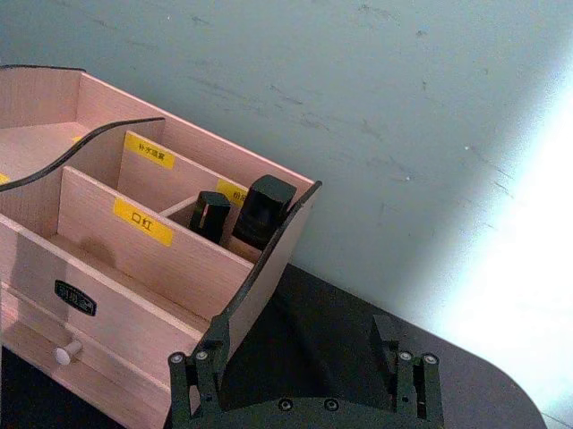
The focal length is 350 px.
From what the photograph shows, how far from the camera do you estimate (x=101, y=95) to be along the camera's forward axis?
14.00 inches

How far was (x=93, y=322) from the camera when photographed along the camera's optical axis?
207 mm

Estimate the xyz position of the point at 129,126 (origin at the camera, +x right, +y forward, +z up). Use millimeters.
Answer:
(-131, 297, 75)

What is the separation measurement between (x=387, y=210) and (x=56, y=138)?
345mm

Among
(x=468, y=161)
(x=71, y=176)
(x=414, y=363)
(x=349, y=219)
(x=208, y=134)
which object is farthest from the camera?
(x=349, y=219)

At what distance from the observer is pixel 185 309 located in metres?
0.258

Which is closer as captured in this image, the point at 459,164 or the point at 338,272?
the point at 459,164

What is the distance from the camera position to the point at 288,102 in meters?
0.386

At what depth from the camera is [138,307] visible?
190 mm

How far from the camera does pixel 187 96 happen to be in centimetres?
41.7

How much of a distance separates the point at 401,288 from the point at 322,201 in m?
0.143

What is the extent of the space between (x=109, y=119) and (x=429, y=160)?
335 mm

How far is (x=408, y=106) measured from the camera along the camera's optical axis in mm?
354

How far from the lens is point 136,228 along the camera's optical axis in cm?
24.7

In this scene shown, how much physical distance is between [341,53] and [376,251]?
0.224 metres

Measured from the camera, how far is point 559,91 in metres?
0.315

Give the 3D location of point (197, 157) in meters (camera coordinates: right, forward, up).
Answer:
(-0.084, 0.342, 0.055)

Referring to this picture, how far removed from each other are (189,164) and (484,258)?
1.073ft

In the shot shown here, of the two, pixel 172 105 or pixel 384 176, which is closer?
pixel 384 176

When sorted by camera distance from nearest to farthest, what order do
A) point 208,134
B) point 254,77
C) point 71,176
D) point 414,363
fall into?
1. point 414,363
2. point 71,176
3. point 208,134
4. point 254,77

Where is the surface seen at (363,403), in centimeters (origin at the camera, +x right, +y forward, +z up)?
(6.8, 30.0, -16.3)

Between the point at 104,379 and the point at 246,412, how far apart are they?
0.572 feet

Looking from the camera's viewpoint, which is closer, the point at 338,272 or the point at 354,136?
the point at 354,136
